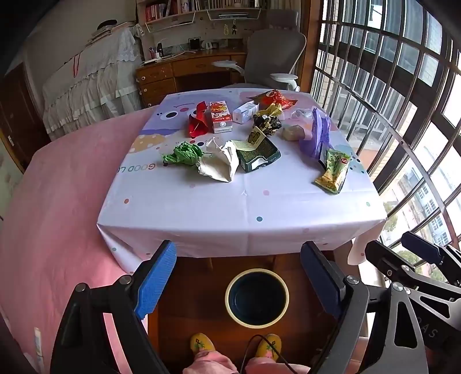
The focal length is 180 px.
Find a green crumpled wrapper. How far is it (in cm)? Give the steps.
Pixel: (184, 154)
Edge pixels: (182, 164), (184, 141)
Span in pixels = sqrt((184 - 182)**2 + (164 - 141)**2) = 23 px
Real span ~ 5.2 cm
Depth = focal length * real span / span in pixels = 180 * 5.2 / 23 = 40.7 cm
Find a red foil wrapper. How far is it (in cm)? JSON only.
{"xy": [197, 122], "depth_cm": 46.1}
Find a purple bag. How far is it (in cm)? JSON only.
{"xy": [315, 135], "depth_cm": 39.1}
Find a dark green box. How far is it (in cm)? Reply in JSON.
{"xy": [258, 157], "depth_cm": 37.7}
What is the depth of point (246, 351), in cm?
64.8
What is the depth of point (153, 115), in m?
0.560
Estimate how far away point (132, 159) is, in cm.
40.9
